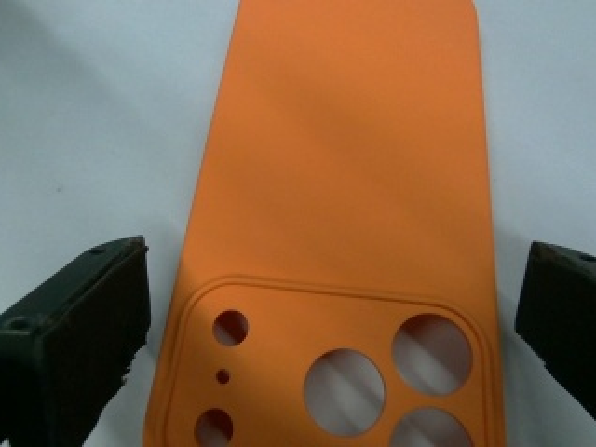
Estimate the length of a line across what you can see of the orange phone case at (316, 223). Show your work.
Actual size ≈ 7.3 cm
Edge pixels: (189, 223), (490, 223)
Apparent size = 490 - 189 = 301 px
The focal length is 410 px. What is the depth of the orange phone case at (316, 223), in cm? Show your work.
Distance from the camera = focal length × actual size / apparent size = 410 × 7.3 / 301 = 9.9 cm
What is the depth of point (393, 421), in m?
0.080
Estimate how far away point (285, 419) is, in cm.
8.1
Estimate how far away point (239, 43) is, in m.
0.121
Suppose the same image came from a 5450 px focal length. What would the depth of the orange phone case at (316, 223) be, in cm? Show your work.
Distance from the camera = focal length × actual size / apparent size = 5450 × 7.3 / 301 = 132.2 cm
